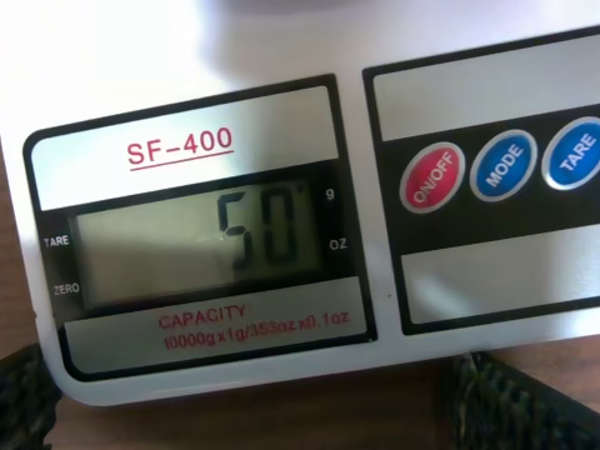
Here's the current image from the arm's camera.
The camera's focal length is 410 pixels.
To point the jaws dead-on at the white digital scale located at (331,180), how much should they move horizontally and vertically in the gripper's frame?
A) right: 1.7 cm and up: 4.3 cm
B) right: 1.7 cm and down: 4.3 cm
A
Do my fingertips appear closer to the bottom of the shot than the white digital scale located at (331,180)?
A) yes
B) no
A
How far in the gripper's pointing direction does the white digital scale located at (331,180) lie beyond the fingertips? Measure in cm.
1.0 cm
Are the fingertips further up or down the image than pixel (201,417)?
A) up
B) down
A
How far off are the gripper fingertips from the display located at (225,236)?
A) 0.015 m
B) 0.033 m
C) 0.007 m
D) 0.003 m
B
